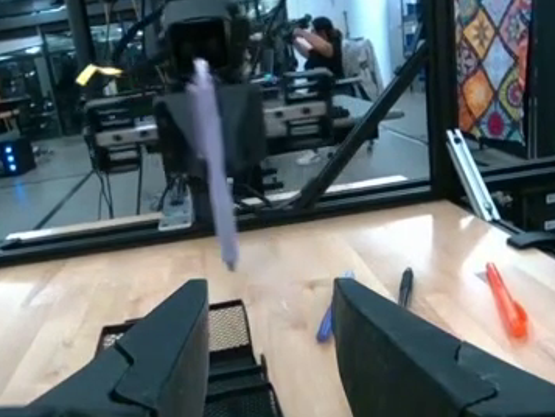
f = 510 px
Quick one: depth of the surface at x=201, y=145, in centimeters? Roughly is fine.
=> I'd say 31 cm.
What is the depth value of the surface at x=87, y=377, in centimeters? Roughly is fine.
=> I'd estimate 6 cm.
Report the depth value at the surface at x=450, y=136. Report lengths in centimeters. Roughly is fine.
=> The surface at x=450, y=136 sits about 76 cm away.
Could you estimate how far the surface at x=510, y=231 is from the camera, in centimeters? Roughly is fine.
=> Looks like 65 cm.
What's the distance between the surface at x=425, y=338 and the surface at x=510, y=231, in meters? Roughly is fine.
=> roughly 0.62 m
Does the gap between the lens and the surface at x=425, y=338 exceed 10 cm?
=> No
